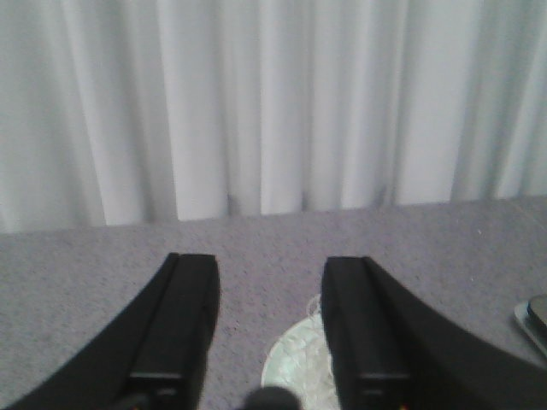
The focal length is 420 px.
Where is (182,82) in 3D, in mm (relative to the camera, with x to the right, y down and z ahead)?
(-130, -147, 594)

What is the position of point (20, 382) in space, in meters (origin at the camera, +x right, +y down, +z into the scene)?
(-0.251, 0.194, 0.415)

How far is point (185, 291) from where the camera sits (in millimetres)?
96

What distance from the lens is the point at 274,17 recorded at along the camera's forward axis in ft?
1.87

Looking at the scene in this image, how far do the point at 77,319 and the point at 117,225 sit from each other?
0.708ft

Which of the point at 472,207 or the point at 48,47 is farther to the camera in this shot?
the point at 472,207

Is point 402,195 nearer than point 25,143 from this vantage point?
No

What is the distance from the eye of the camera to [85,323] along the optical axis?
488 mm

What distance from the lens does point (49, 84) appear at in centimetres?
61.7

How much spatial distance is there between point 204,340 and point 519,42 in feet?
2.36

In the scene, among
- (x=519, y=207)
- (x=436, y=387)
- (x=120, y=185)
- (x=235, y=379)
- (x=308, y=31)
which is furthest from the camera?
(x=519, y=207)

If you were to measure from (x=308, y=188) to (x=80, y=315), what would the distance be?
0.40 m

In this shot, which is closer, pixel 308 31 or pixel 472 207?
pixel 308 31

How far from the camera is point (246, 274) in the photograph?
0.56 m

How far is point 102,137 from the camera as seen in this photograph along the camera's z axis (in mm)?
618

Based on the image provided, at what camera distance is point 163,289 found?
0.317ft

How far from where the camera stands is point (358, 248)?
0.61 meters

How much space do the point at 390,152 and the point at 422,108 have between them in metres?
0.09

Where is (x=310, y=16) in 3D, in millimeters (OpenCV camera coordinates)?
(52, -241, 598)

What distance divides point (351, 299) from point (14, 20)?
2.153 feet

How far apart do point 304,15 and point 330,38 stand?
5.0cm

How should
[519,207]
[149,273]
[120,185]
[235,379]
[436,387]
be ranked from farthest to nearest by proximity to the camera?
[519,207] → [120,185] → [149,273] → [235,379] → [436,387]

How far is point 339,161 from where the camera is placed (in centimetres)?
69.5
